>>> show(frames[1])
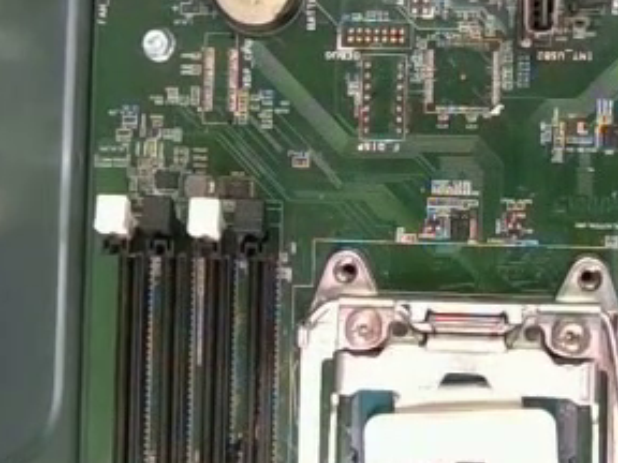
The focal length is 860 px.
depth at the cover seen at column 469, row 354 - 190 mm
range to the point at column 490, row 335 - 190 mm
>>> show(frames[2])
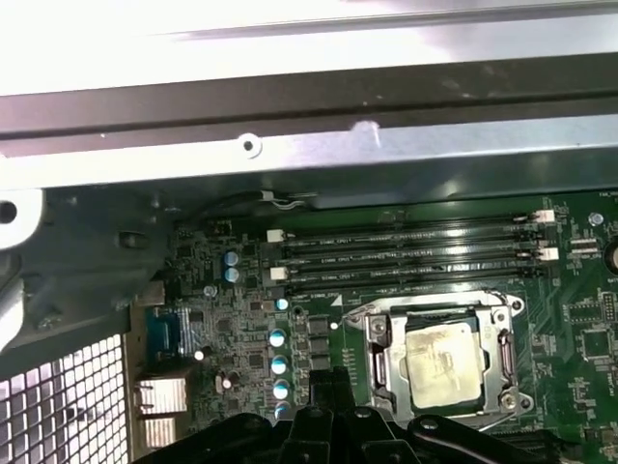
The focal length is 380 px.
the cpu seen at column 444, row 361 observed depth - 210 mm
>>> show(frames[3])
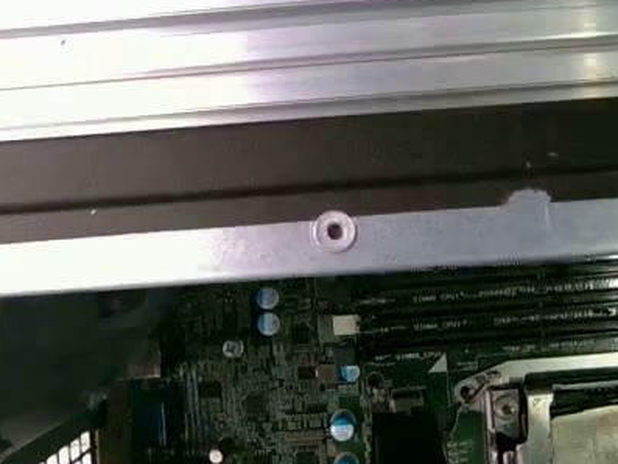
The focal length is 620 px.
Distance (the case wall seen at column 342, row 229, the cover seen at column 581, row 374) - 173 mm
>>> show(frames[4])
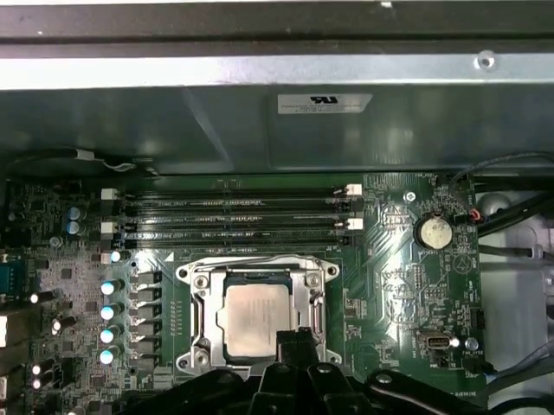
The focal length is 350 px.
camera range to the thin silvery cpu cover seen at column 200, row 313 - 210 mm
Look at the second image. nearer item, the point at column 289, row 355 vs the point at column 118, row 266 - the point at column 118, row 266
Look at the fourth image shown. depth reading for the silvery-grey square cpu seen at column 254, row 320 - 207 mm
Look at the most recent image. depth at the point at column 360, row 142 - 162 mm
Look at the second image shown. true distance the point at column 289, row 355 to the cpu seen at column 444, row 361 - 85 mm
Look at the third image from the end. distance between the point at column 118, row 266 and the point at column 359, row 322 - 133 mm
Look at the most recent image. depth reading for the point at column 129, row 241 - 215 mm
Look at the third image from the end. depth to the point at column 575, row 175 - 180 mm
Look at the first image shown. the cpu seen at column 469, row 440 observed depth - 188 mm
